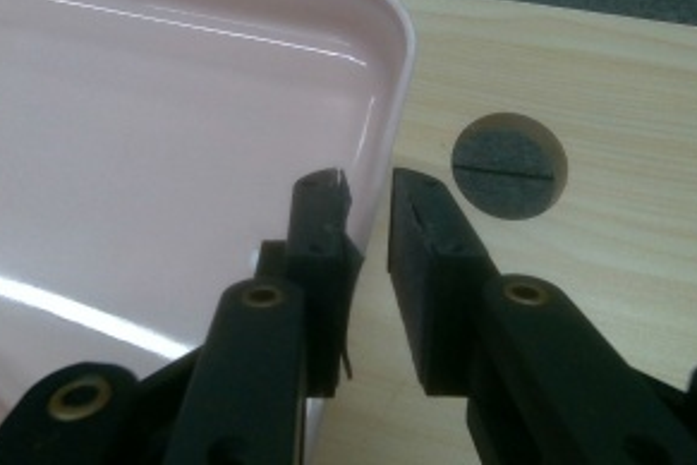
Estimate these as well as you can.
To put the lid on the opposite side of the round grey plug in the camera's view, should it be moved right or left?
Right.
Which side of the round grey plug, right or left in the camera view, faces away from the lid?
Right.
